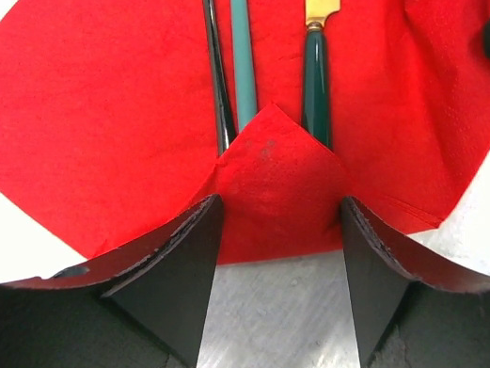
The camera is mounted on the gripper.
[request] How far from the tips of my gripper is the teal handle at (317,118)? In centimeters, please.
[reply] 3.8
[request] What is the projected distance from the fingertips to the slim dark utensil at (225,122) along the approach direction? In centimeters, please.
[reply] 2.9
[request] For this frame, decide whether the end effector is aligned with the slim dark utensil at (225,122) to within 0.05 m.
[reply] yes
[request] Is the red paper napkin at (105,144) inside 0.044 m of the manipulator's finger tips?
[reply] no
